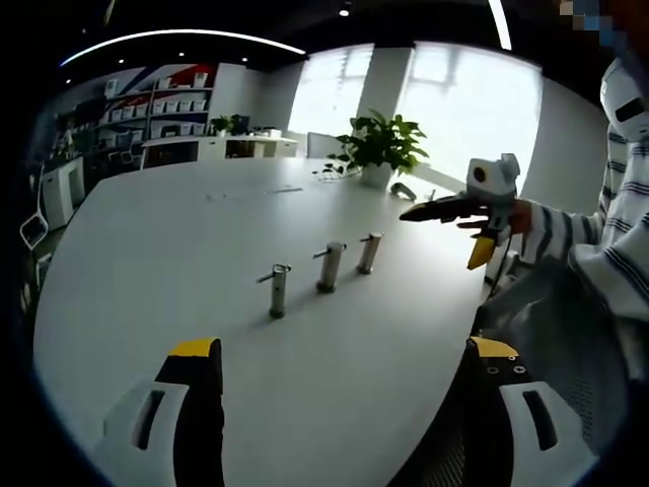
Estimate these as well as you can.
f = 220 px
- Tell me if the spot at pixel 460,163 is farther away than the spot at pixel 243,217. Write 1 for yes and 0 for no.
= 1
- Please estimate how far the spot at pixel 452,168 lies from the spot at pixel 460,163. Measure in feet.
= 0.4
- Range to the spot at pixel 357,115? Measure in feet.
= 8.6
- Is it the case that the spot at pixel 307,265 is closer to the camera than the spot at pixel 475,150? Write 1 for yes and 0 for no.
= 1
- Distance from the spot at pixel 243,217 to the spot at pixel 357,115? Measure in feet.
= 9.6
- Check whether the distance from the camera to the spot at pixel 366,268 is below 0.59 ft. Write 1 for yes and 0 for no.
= 0
